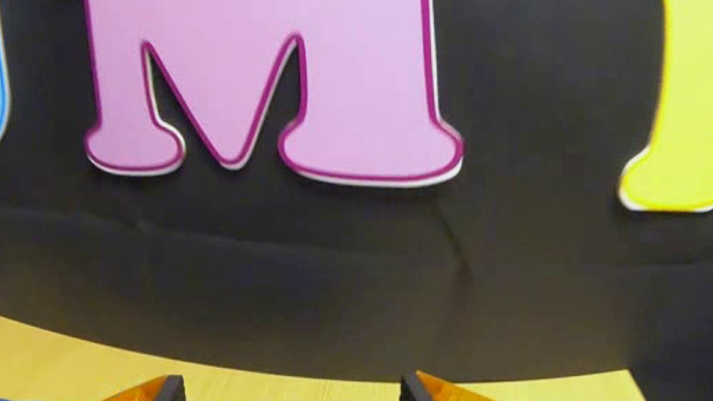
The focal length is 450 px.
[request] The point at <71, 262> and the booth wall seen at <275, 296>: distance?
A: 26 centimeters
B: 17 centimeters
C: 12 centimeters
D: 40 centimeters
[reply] A
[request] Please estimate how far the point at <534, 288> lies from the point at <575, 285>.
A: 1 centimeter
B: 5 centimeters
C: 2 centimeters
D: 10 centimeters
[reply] B
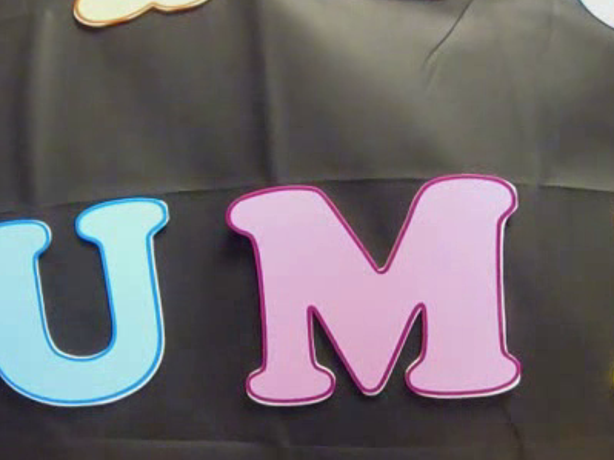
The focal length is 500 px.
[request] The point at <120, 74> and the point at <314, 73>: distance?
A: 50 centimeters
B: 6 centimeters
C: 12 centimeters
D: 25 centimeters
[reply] D
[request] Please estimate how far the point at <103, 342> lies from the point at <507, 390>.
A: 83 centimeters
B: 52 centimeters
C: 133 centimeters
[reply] B
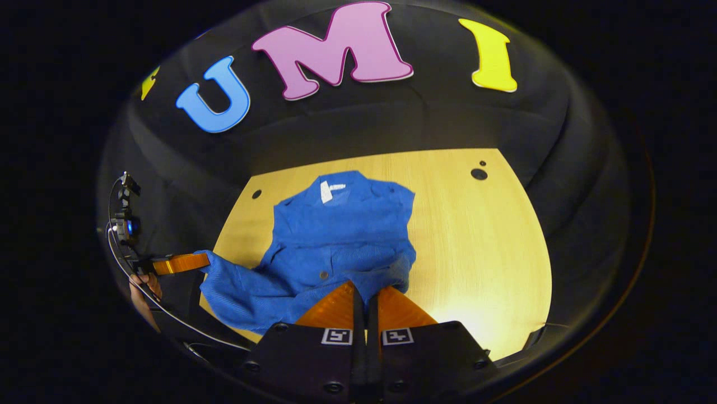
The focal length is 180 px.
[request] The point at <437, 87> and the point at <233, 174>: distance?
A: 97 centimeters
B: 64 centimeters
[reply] A
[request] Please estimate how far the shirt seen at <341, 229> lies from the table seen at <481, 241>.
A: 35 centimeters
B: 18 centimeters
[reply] A
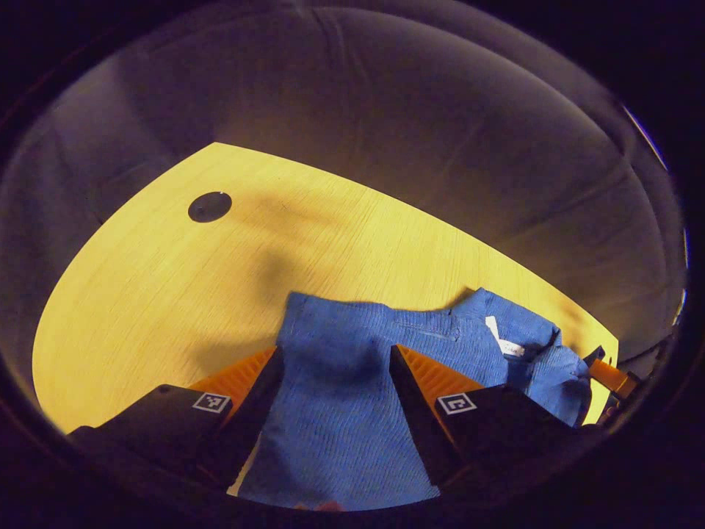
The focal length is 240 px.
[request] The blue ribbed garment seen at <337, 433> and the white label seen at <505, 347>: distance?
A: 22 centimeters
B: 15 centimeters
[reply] A
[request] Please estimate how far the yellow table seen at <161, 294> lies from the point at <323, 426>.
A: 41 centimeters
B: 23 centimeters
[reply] B
